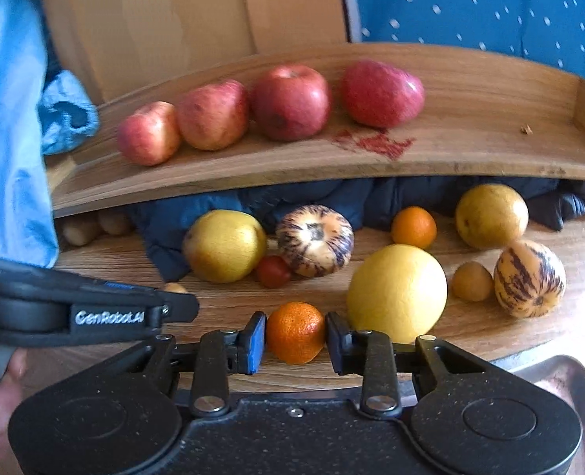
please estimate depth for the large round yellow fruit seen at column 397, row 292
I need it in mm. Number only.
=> 141
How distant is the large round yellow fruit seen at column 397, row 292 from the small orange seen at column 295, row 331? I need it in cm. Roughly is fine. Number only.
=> 6
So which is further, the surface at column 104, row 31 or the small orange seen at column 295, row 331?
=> surface at column 104, row 31
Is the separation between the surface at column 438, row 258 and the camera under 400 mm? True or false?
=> True
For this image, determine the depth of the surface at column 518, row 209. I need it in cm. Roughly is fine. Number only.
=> 17
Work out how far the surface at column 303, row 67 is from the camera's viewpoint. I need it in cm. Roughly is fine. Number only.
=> 22
